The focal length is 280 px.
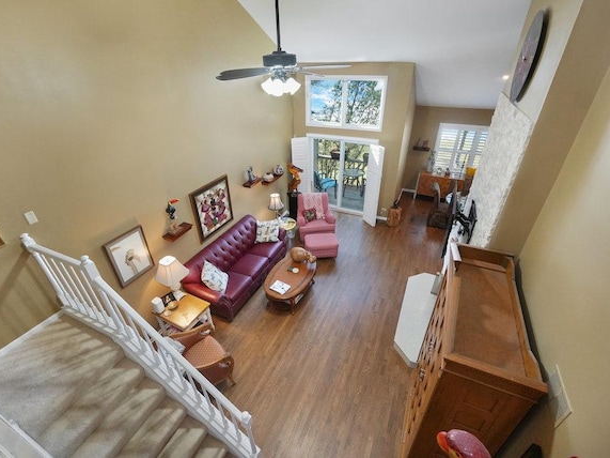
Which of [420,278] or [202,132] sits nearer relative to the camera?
[202,132]

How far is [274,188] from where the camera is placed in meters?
6.41

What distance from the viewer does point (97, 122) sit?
283 centimetres

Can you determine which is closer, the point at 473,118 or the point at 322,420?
the point at 322,420

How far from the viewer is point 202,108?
13.3 ft

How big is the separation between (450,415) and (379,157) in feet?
16.9

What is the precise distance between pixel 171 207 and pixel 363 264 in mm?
3610

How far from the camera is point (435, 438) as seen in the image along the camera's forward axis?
7.01 feet

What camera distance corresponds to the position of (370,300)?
475 centimetres

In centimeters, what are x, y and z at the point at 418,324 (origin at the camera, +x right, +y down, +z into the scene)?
(168, 142, 420)

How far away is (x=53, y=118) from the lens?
2514mm

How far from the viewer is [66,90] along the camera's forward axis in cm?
256

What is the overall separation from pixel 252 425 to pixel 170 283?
1.93 m

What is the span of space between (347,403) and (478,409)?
1.90m

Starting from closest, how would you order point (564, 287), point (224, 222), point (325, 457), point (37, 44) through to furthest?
point (564, 287), point (37, 44), point (325, 457), point (224, 222)

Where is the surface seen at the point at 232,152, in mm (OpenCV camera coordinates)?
(-1247, -1306, 4808)

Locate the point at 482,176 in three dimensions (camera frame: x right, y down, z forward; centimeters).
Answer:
(225, -67, 361)

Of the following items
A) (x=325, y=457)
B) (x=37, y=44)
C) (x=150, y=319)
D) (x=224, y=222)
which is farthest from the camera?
(x=224, y=222)

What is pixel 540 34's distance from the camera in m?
2.28

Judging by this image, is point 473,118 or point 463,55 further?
point 473,118

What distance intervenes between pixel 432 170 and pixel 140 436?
8.39 meters

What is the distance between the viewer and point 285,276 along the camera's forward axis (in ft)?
15.4

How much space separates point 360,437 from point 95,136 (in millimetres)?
4169
